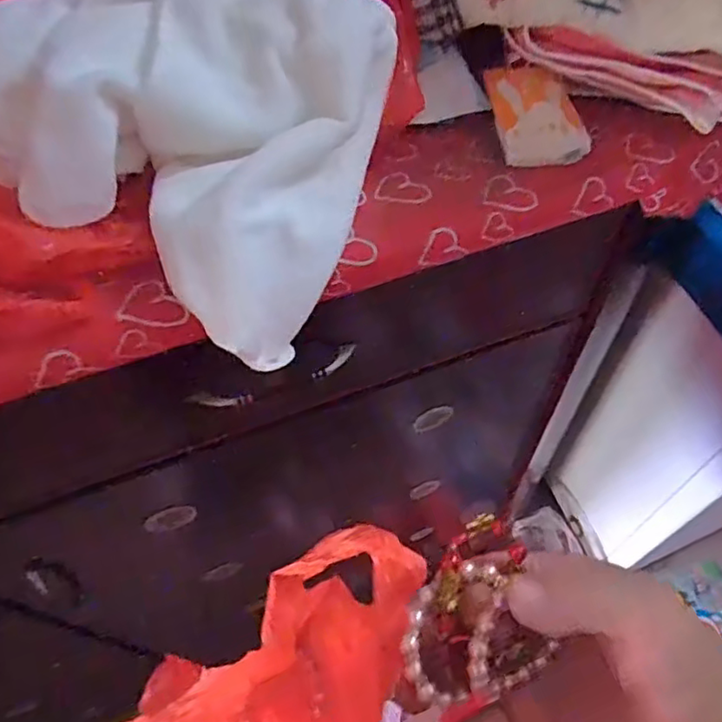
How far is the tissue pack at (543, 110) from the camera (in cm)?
40.4
